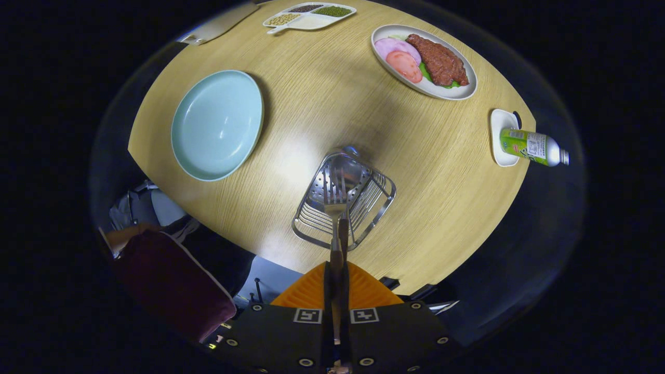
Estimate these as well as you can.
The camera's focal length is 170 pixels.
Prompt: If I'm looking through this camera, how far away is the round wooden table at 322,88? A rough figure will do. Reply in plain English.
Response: Somewhere near 0.20m.

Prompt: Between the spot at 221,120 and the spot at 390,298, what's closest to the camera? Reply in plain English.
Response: I'd say the spot at 390,298.

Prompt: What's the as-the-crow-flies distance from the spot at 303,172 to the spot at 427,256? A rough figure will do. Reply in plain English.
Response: My estimate is 0.33m.

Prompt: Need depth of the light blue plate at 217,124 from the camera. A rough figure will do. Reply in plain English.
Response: Looks like 0.21m.

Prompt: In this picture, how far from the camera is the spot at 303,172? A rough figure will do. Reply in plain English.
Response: Roughly 0.25m.

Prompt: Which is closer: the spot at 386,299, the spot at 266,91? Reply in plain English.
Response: Looks like the spot at 386,299.

